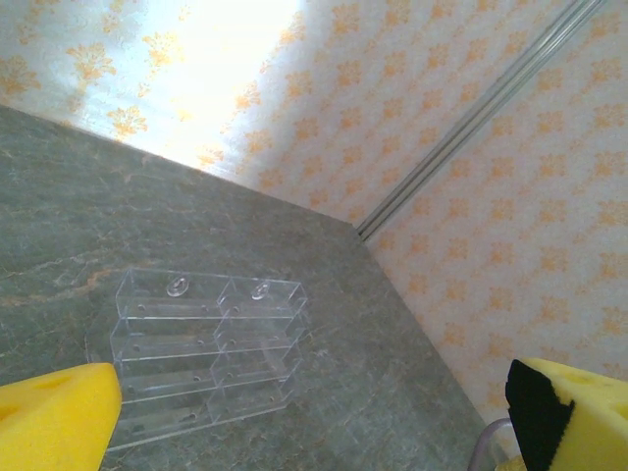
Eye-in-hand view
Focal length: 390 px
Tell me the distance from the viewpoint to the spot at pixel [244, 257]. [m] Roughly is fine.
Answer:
Around 0.59 m
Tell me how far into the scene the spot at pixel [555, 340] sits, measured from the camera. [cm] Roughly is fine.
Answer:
Around 69 cm
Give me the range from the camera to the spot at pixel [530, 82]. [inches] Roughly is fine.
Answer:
Around 32 in
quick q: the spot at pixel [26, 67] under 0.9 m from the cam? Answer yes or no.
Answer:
Yes
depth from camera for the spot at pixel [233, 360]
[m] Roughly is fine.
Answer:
Around 0.39 m
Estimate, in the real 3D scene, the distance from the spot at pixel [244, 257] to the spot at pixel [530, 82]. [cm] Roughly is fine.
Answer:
Around 71 cm
